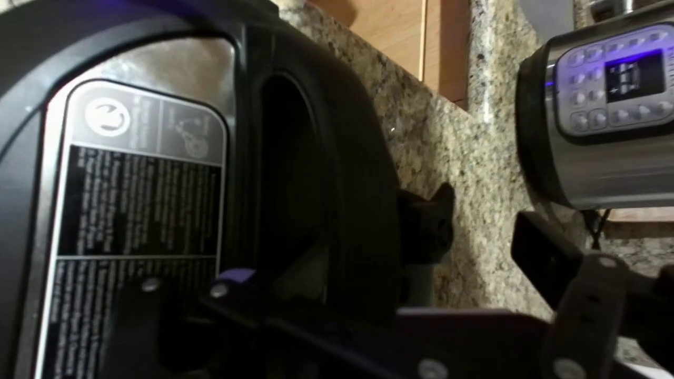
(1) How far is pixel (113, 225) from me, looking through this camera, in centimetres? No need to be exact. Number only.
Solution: 11
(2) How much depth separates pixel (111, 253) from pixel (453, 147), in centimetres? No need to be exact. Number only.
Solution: 25
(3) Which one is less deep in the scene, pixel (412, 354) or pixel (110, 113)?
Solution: pixel (412, 354)
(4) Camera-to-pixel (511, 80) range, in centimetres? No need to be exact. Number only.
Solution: 49
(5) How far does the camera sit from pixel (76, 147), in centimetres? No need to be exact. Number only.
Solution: 11
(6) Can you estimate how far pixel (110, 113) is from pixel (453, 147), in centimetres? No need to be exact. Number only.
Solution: 31
